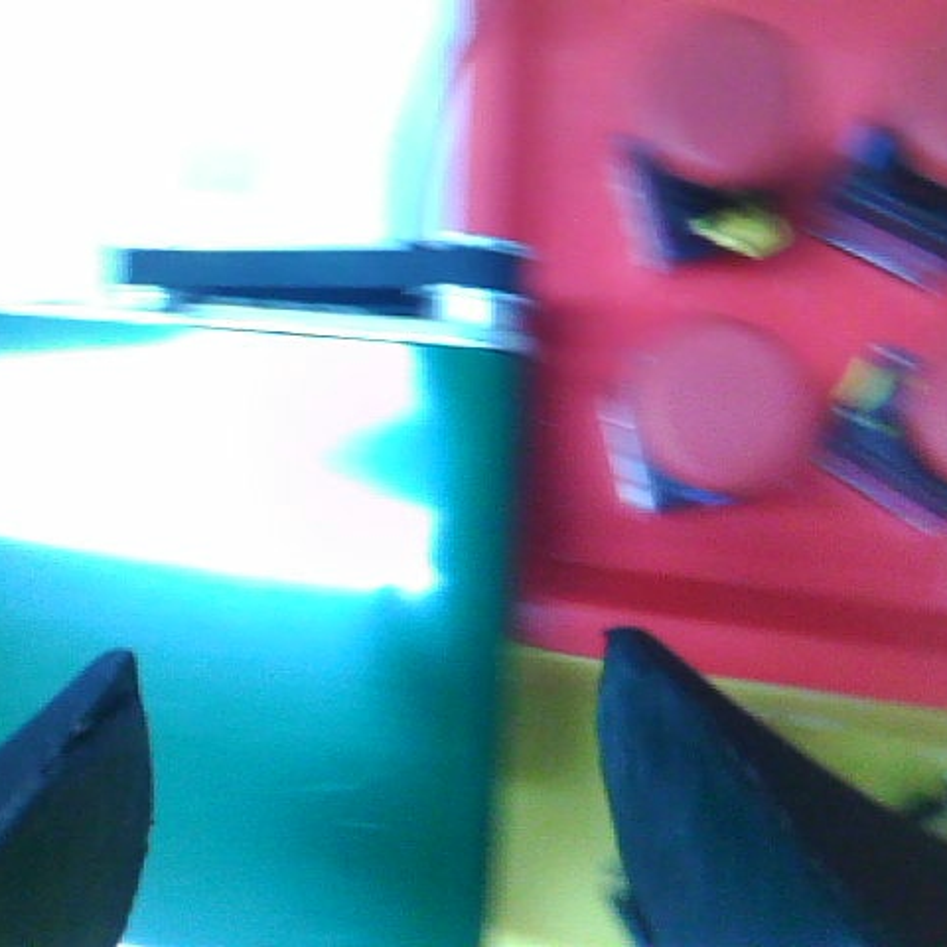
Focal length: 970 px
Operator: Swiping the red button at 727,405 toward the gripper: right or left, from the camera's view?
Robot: left
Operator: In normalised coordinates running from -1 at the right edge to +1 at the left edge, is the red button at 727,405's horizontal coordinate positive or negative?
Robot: negative
